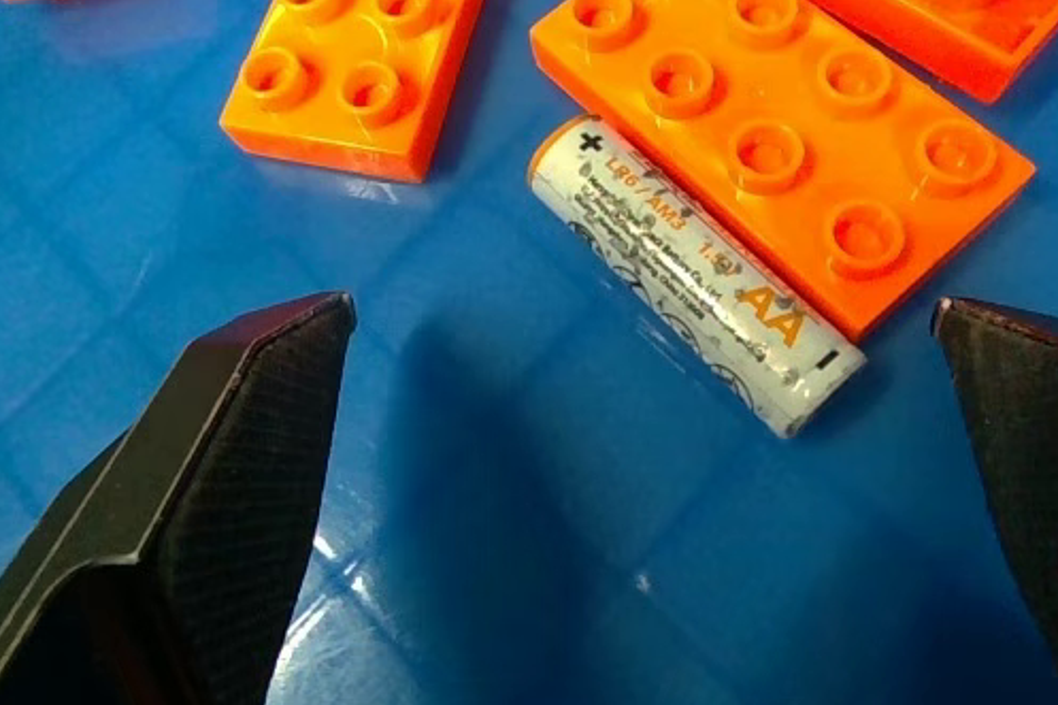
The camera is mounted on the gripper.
the battery span (centimeters) ... 5
depth of the orange brick (centimeters) ... 11
